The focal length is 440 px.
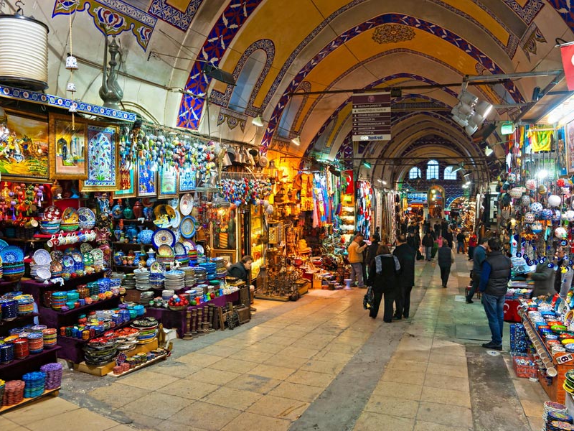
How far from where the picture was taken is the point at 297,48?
872 cm

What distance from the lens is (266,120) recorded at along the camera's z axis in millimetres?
9427

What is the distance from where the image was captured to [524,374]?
448cm

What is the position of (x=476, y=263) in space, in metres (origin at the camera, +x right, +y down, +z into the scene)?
(3.45, 0.87, 7.92)

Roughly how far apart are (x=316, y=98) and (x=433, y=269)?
6.96m

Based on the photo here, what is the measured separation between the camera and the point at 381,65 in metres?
11.0

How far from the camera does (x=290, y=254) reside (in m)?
11.3

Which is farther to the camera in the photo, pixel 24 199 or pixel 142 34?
pixel 142 34

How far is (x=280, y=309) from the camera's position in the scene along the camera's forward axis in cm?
806

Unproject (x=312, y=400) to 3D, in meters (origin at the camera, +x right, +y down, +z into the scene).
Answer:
(0.24, 1.74, 4.13)

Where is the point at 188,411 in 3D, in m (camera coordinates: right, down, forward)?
(-0.86, 1.72, 3.86)

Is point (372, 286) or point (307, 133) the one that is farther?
point (307, 133)

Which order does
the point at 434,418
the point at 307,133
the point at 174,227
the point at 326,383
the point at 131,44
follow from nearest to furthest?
the point at 434,418, the point at 326,383, the point at 131,44, the point at 174,227, the point at 307,133

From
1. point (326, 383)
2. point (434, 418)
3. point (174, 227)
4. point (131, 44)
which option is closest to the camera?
point (434, 418)

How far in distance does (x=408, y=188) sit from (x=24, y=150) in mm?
33159

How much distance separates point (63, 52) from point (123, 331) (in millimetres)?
3263

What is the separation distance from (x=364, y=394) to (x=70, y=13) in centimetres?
508

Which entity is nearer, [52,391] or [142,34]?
[52,391]

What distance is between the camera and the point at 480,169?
71.0 feet

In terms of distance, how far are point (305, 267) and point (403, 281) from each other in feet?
12.5

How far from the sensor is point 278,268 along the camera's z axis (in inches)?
403

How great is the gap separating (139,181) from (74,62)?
2.09m

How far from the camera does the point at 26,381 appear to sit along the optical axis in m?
3.98
